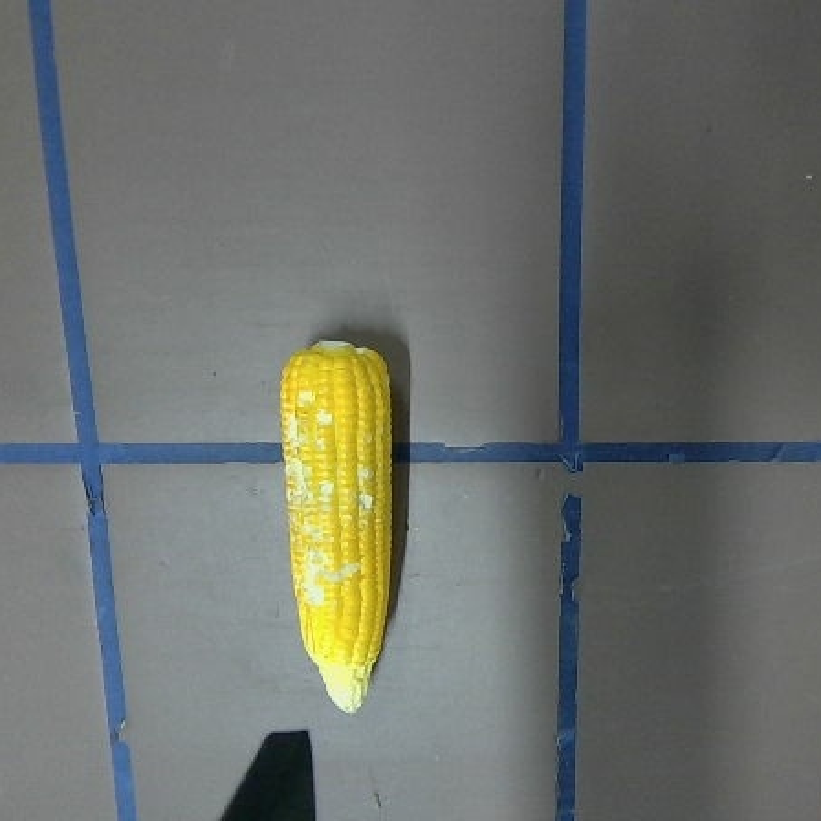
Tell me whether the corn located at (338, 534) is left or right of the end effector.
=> left
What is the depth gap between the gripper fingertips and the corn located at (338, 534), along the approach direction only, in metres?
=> 0.232 metres
